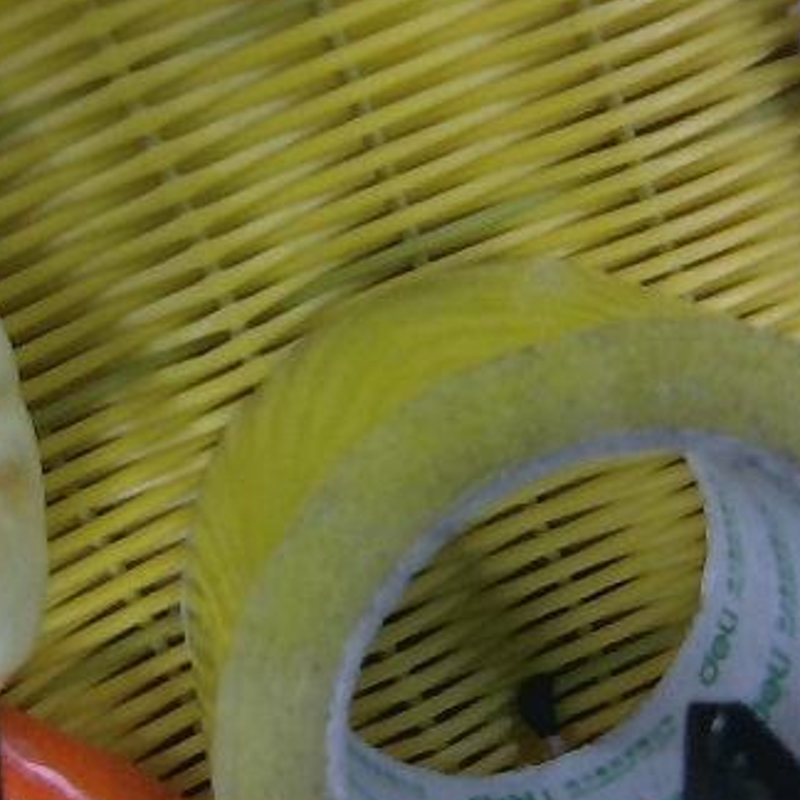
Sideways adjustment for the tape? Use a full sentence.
The lateral shift required before the jaws line up with the tape is 1.3 centimeters right.
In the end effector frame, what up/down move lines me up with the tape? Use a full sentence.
In the gripper frame, the tape's up/down displacement from the approach line is 5.2 centimeters up.
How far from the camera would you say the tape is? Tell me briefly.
The camera is separated from the tape by 13.9 centimeters.
